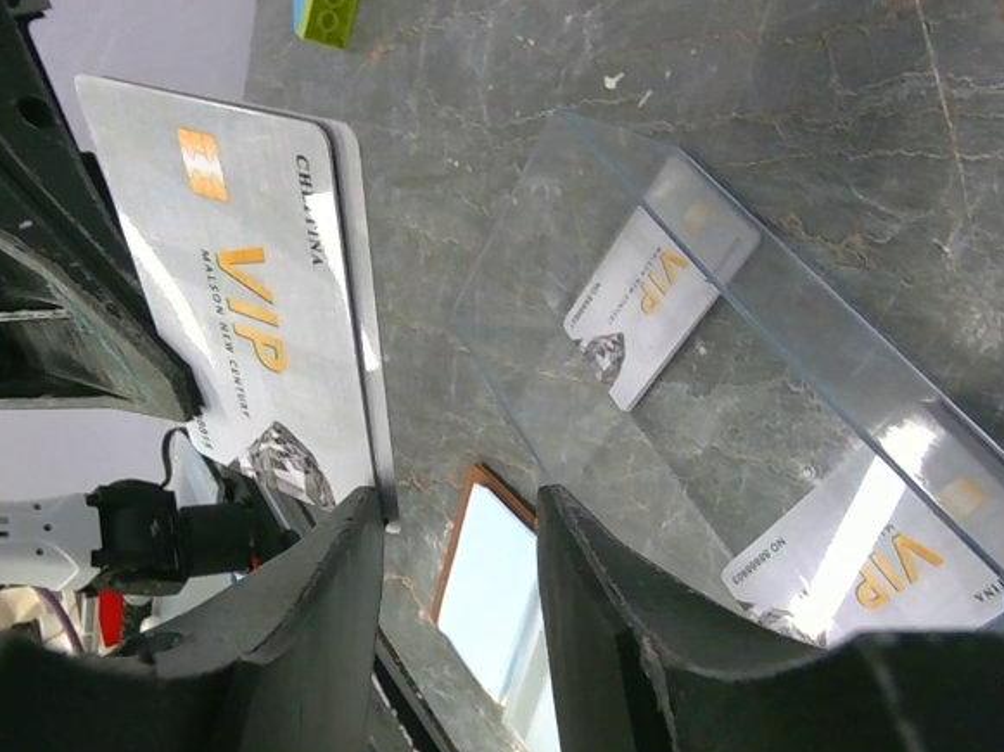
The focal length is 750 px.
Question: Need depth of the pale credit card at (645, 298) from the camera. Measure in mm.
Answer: Approximately 299 millimetres.

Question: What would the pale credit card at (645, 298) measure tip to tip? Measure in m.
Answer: Approximately 0.086 metres.

